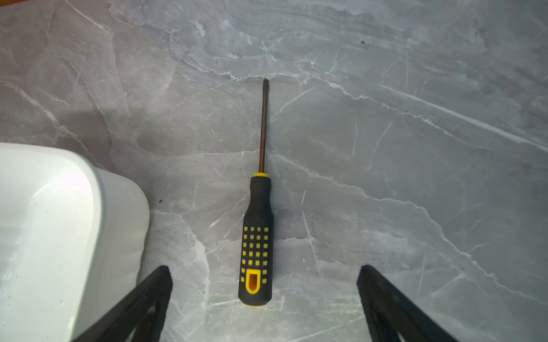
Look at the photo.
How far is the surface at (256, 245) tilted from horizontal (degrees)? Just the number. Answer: 7
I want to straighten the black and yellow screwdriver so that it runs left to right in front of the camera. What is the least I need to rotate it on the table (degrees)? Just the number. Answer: 88
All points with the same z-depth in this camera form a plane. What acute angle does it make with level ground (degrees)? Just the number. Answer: 13
